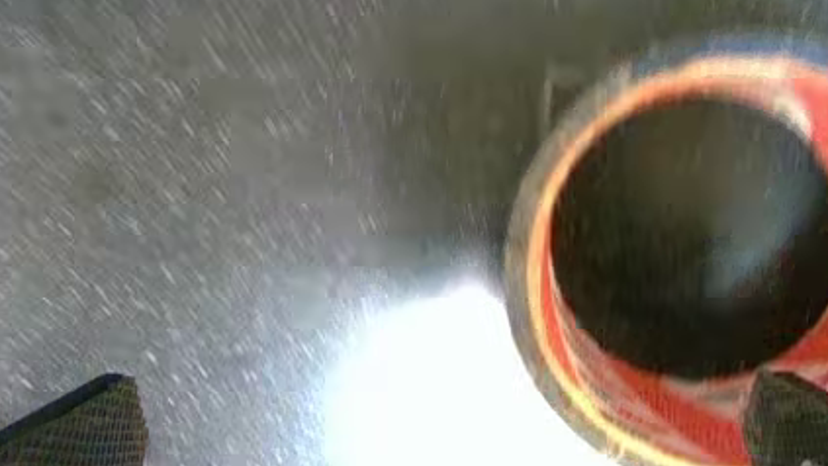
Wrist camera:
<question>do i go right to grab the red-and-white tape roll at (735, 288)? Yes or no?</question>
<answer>Yes.</answer>
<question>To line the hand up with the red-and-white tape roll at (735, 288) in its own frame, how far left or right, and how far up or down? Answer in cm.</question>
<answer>7.5 right / 3.0 down</answer>
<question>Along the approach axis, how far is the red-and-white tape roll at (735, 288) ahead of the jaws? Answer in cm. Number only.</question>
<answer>6.5</answer>
